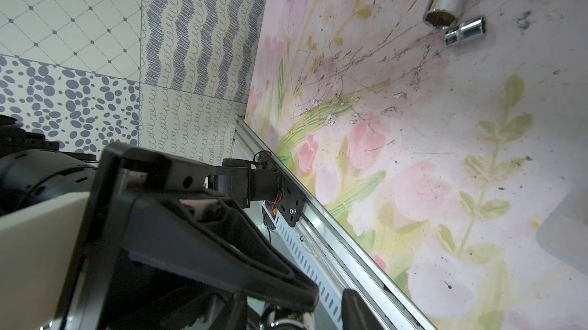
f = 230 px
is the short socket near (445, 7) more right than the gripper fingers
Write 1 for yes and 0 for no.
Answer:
1
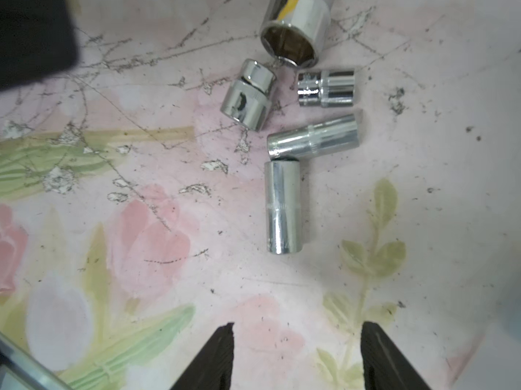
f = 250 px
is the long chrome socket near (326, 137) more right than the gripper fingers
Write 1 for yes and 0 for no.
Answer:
1
